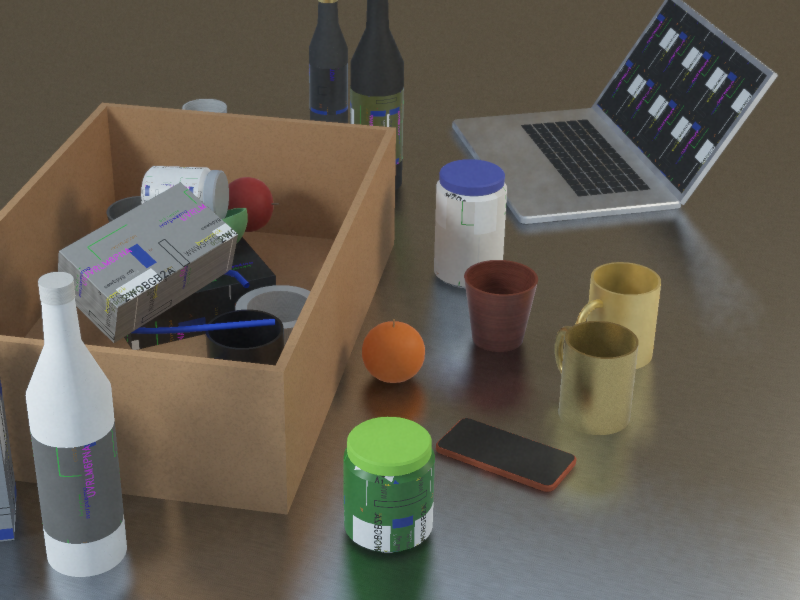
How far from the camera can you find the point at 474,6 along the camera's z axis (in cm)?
285.8

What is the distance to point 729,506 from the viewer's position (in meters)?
1.50

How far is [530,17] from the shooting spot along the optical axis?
280.7 cm

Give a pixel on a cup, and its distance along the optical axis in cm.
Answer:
(499, 312), 171.5 cm

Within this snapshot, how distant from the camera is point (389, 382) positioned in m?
1.68

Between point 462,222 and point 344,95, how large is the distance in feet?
1.70

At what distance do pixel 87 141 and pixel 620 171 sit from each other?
782mm

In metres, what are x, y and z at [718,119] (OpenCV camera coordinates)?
(0.453, -0.257, 2.087)

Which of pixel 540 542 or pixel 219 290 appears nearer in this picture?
pixel 540 542

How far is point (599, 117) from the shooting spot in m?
2.35

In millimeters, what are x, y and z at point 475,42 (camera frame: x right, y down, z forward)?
(138, -471, 2682)

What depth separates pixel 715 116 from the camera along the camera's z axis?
2.10 m

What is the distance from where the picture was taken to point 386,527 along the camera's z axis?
1406 millimetres

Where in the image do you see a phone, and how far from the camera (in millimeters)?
(506,454), 1559 millimeters

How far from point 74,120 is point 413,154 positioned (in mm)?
552

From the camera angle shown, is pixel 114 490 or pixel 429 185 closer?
pixel 114 490

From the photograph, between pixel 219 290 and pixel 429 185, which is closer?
pixel 219 290

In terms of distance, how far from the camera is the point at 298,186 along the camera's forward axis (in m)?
1.96

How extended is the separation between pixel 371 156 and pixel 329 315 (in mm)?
392
